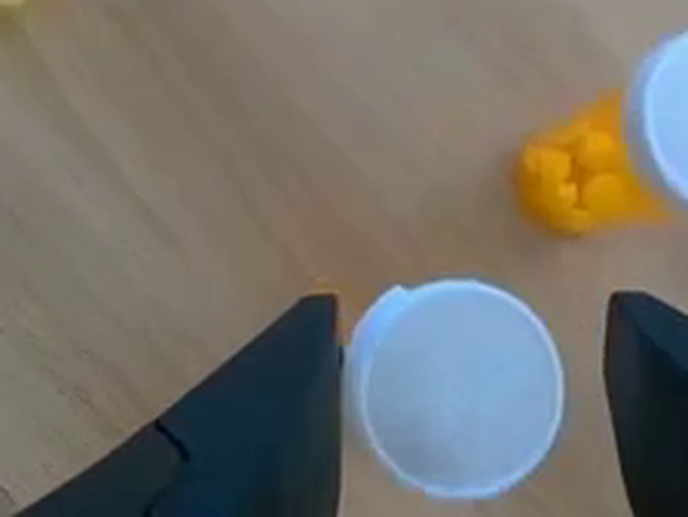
What depth does the camera see the surface at x=316, y=273 at? [mm] Return JSON.
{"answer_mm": 183}

How far into the scene is the surface at x=145, y=240, counting from the camera? [mm] Return JSON.
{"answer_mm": 178}

What's the camera depth reading for the surface at x=203, y=215? [mm] Return JSON.
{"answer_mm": 181}

Report the depth value at the surface at x=353, y=102. [mm] Return JSON.
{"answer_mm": 185}

Find the distance between the surface at x=585, y=90 and the surface at x=285, y=227. [mm] Return JSON.
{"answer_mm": 65}

